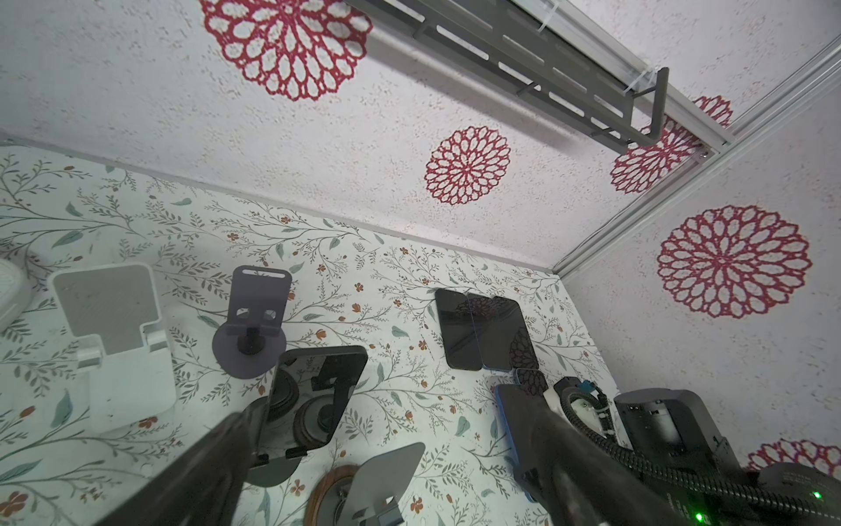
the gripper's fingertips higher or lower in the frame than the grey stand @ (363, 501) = Higher.
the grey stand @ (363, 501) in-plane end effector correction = Left by 2.9 centimeters; down by 18.5 centimeters.
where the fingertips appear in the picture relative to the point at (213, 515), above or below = Above.
